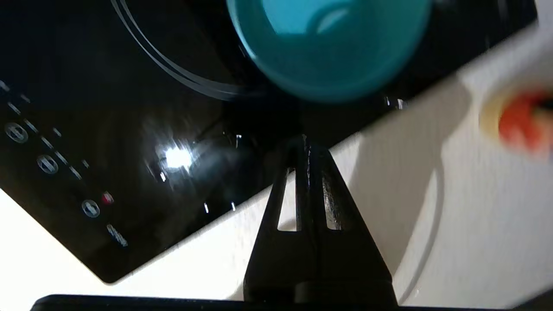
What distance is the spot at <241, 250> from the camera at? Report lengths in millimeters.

About 264 mm.

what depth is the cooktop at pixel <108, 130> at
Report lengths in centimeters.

About 21.5 cm.

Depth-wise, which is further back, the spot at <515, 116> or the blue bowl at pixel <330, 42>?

The spot at <515, 116>.

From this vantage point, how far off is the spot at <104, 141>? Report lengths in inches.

About 8.5 in.

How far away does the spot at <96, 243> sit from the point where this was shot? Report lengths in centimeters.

About 24.5 cm.

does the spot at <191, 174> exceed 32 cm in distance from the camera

No.

